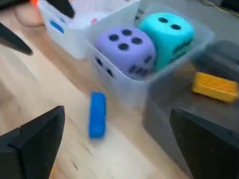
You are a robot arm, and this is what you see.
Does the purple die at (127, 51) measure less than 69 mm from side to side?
nope

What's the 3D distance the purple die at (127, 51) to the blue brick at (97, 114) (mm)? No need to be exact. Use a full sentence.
The real-world distance between the purple die at (127, 51) and the blue brick at (97, 114) is approximately 100 mm.

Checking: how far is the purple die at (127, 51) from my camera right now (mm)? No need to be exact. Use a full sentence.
The purple die at (127, 51) has a depth from the camera of 252 mm.

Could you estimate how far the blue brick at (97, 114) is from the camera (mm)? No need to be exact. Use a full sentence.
The camera is separated from the blue brick at (97, 114) by 248 mm.

